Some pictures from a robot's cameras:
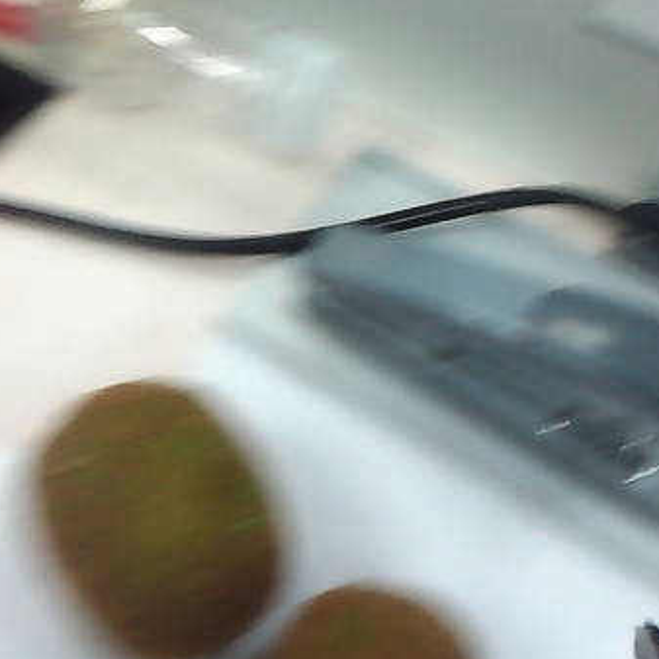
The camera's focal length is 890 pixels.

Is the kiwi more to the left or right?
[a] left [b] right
a
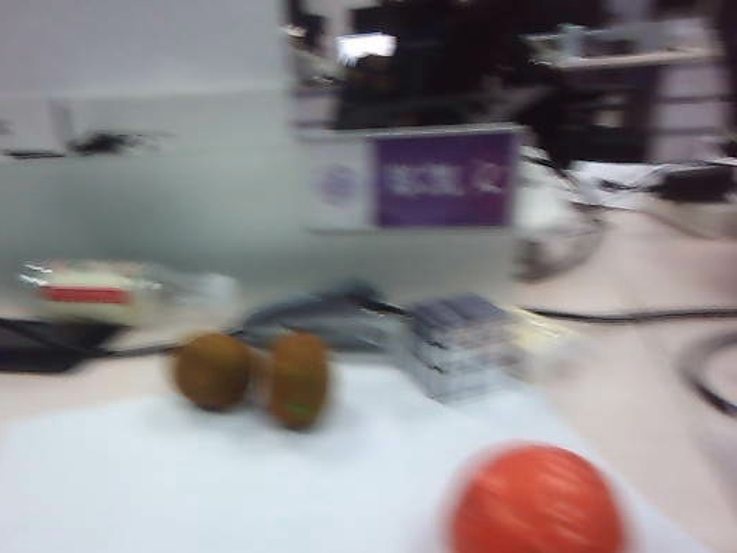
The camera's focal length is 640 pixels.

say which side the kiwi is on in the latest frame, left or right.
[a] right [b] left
b
